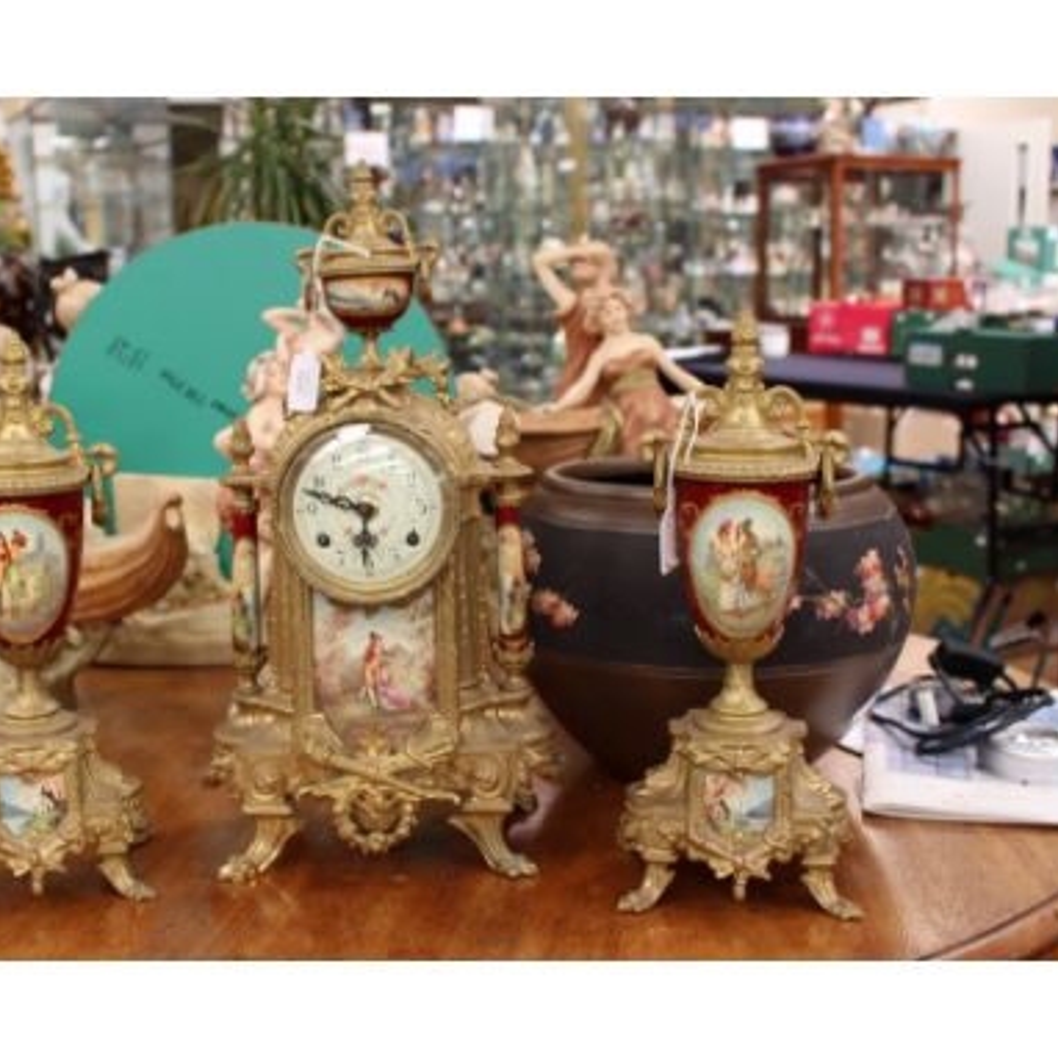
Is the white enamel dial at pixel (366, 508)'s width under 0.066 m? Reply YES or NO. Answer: NO
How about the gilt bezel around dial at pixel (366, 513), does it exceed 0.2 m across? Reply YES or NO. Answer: NO
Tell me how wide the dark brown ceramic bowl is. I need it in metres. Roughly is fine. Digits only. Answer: 0.2
